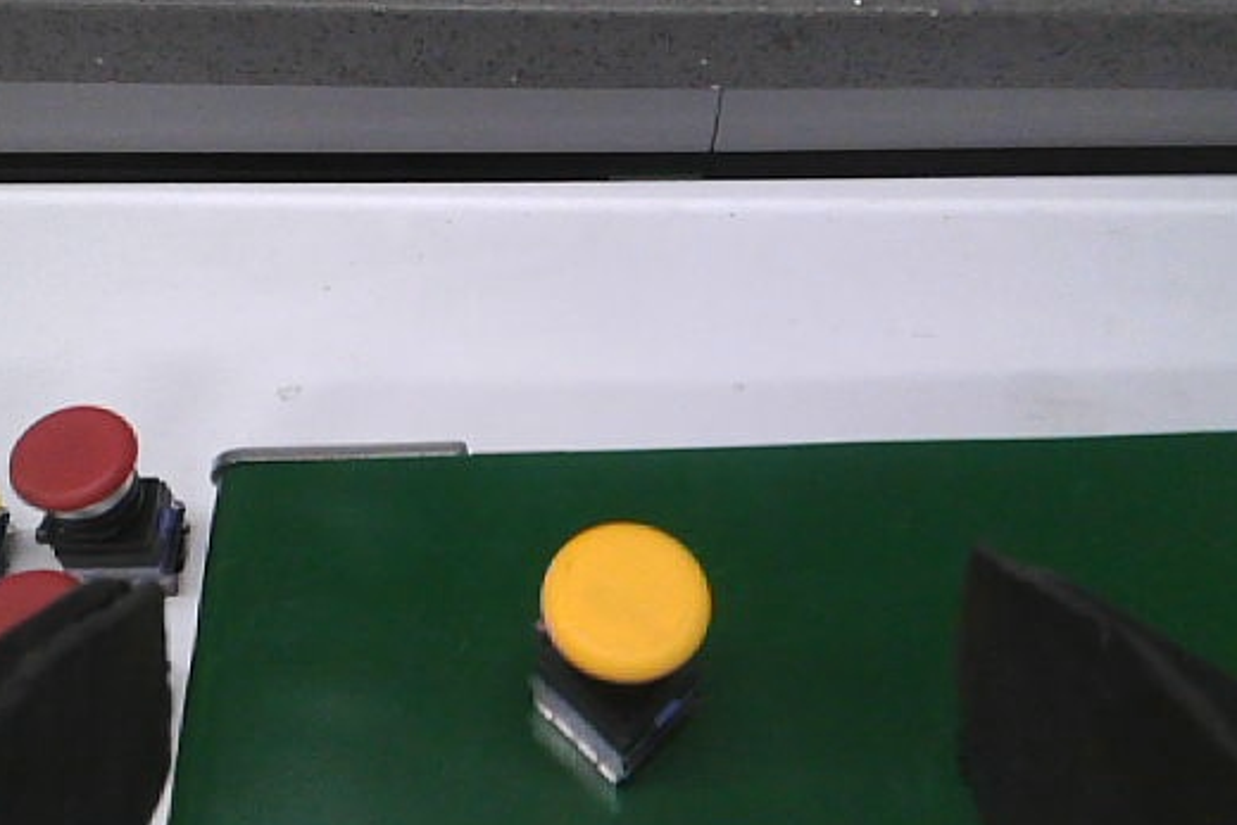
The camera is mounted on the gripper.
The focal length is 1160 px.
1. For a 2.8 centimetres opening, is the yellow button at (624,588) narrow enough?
No.
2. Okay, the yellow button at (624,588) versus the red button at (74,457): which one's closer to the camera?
The yellow button.
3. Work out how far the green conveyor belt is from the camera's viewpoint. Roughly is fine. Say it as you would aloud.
Thirty centimetres.
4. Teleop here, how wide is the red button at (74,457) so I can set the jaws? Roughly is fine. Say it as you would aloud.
Four centimetres.
